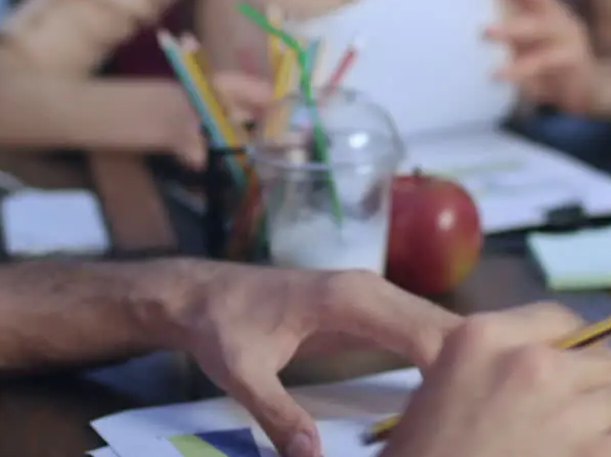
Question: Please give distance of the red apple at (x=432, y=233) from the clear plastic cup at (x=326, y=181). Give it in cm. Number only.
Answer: 7.3

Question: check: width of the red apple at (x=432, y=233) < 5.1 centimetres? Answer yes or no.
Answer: No.

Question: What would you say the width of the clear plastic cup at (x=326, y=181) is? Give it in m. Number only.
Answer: 0.102

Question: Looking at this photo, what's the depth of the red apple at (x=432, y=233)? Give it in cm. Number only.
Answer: 106.3

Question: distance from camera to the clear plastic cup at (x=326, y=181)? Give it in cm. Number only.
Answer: 103.7

